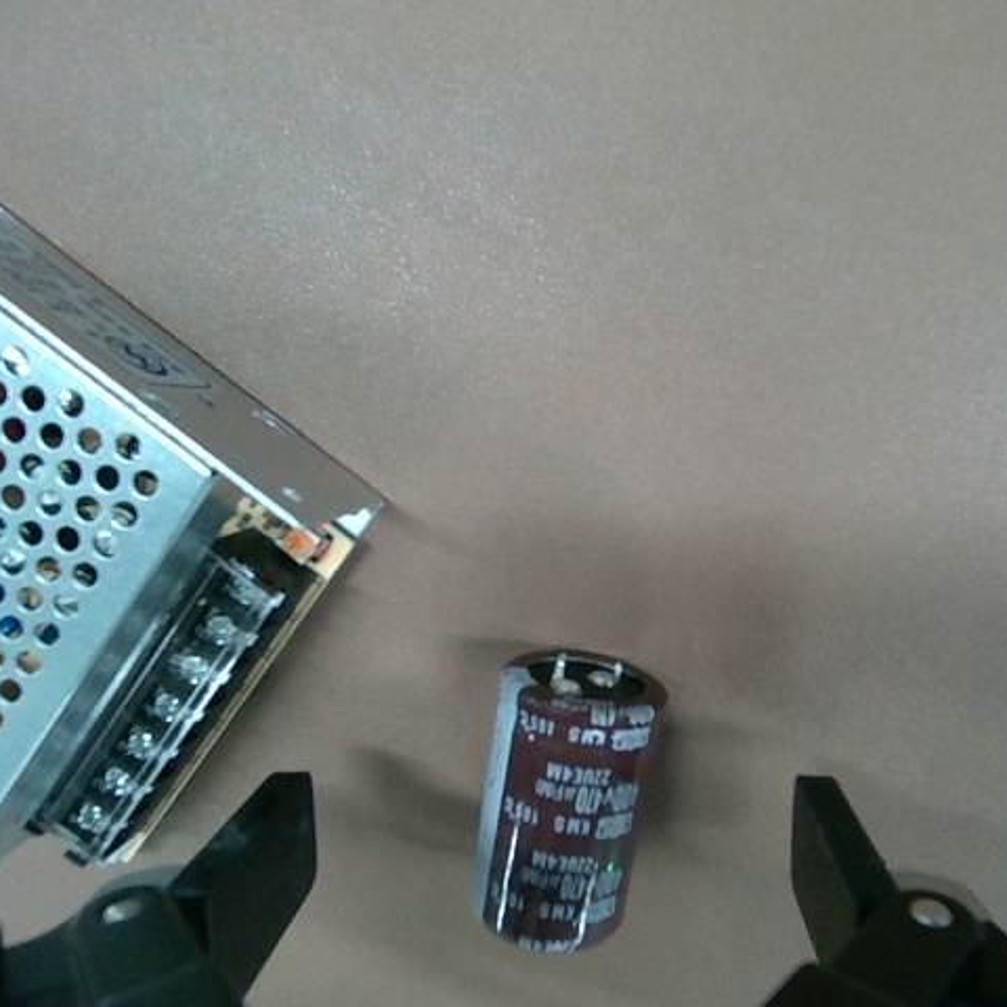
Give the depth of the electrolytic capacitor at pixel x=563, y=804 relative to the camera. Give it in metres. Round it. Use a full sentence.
The electrolytic capacitor at pixel x=563, y=804 lies at roughly 0.14 metres from the camera.
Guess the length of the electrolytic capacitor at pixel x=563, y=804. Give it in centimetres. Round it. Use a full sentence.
Based on the photo, the length of the electrolytic capacitor at pixel x=563, y=804 is estimated at 5 centimetres.
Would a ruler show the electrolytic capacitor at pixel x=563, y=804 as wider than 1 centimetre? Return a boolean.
true
